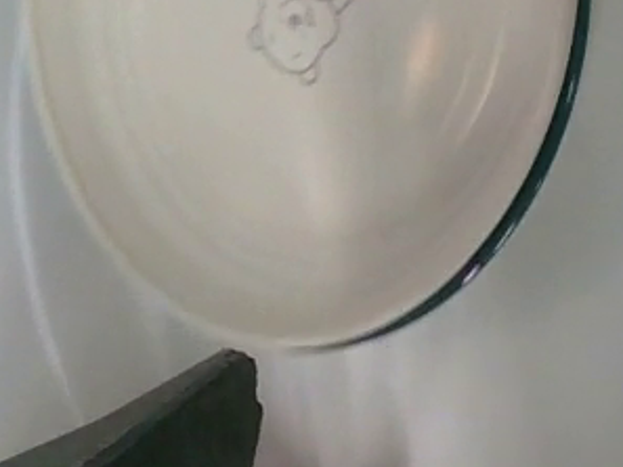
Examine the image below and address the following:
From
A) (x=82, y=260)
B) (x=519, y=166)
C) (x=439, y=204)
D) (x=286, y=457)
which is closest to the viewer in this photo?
(x=519, y=166)

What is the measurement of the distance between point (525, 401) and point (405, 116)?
0.294 ft

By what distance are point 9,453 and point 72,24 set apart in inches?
5.56

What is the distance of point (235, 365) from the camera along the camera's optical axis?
14.2 cm

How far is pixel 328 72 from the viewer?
28.0 centimetres

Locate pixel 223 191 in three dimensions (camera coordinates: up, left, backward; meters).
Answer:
(0.014, 0.027, -0.309)

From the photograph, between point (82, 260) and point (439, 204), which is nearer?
point (439, 204)

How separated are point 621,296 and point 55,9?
211 millimetres

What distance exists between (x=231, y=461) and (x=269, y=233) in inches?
6.40

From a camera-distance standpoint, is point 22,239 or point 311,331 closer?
point 311,331

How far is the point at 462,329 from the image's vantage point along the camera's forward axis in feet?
0.863

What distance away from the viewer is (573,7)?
0.221 m

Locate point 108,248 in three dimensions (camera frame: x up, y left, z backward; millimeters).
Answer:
(-5, 63, -311)

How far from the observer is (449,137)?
0.256 meters

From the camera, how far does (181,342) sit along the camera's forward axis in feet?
1.120

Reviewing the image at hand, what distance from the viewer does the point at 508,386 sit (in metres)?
0.255

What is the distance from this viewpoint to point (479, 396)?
26.2cm

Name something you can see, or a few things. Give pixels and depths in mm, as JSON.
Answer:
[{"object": "round cream ceramic plate", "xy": [309, 34], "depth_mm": 283}]
